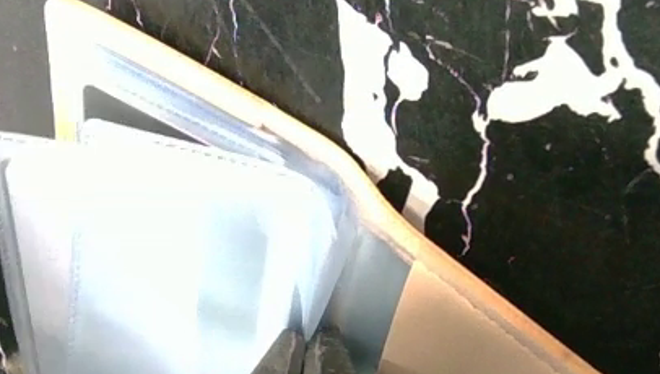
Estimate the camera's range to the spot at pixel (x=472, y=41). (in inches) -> 4.1 in
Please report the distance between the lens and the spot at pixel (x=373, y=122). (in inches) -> 4.7 in
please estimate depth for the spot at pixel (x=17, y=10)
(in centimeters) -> 17.9 cm
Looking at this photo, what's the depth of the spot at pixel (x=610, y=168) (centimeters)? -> 9.6 cm
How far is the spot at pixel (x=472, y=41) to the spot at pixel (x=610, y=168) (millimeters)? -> 26 mm
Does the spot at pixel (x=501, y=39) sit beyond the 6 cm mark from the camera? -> yes
